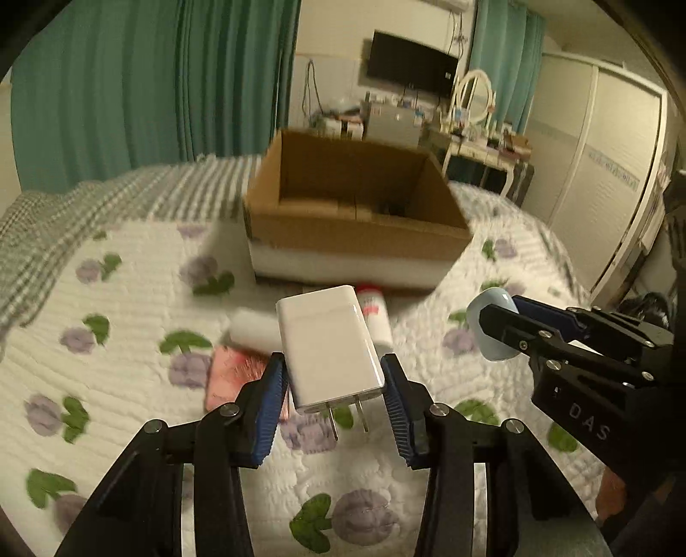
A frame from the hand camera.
Prompt: What's the depth to the spot at pixel (147, 284)? Give it in millimeters. Digits only.
Response: 247

Prompt: Where in the image do you see the white plug-in charger, and how far from the camera (in millimeters)? (Use null if it's out of view.)
Response: (328, 346), 108 millimetres

